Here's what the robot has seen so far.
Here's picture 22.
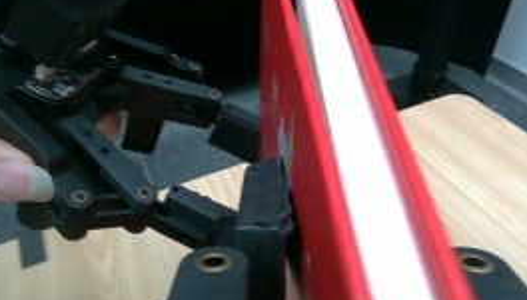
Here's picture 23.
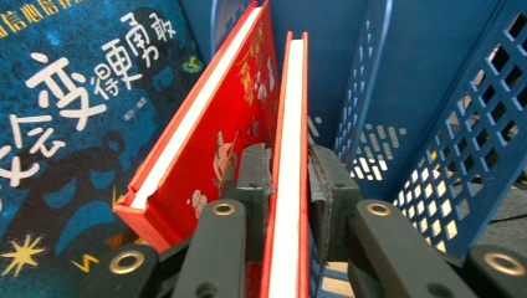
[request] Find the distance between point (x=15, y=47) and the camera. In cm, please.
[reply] In this image, the depth of point (x=15, y=47) is roughly 12 centimetres.
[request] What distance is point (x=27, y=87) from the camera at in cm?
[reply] The distance between the lens and point (x=27, y=87) is 12 centimetres.
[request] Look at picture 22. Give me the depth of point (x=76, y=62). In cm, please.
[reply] From where the picture was taken, point (x=76, y=62) is about 19 centimetres away.
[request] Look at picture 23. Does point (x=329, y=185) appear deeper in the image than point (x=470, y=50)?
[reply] Nope
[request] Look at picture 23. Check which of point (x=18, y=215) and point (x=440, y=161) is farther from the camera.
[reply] Given point (x=18, y=215) and point (x=440, y=161), the farther one from the lens is point (x=440, y=161).
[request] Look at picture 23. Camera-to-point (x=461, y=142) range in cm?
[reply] The distance from the camera to point (x=461, y=142) is 20 centimetres.
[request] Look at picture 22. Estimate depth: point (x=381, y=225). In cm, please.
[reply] The camera is separated from point (x=381, y=225) by 6 centimetres.
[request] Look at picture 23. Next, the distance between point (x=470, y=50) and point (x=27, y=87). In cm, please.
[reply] The 3D distance between point (x=470, y=50) and point (x=27, y=87) comes to 27 centimetres.
